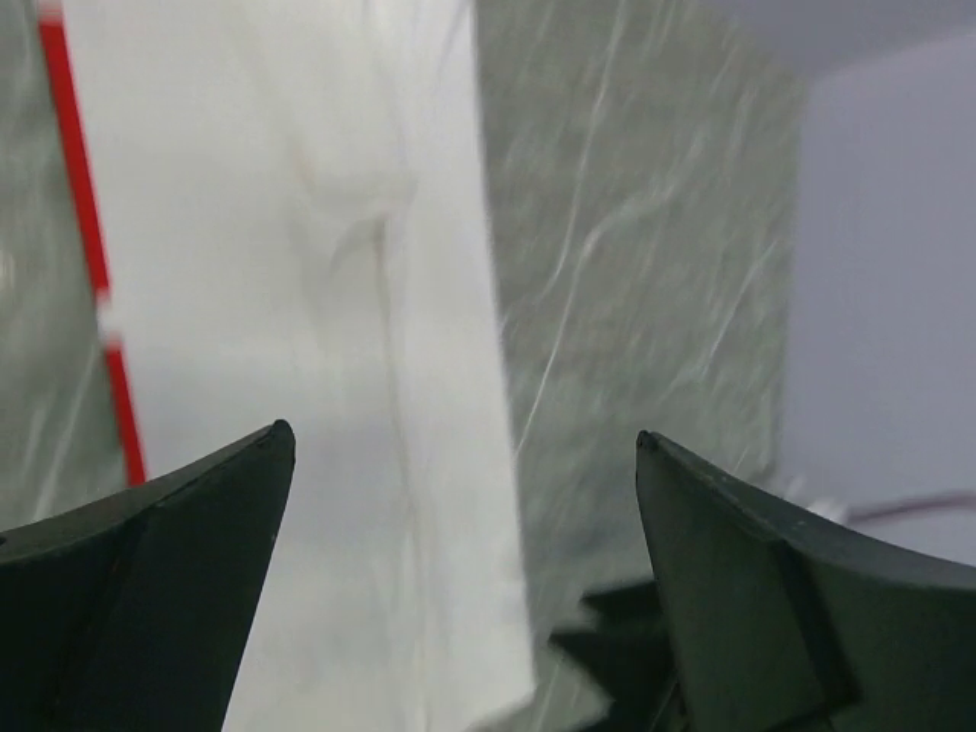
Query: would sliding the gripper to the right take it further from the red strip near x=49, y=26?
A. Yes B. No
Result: A.
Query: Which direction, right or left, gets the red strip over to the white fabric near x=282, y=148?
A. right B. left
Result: A.
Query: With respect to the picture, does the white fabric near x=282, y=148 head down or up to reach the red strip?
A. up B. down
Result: A.
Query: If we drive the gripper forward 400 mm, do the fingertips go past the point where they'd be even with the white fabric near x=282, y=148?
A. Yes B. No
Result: A.
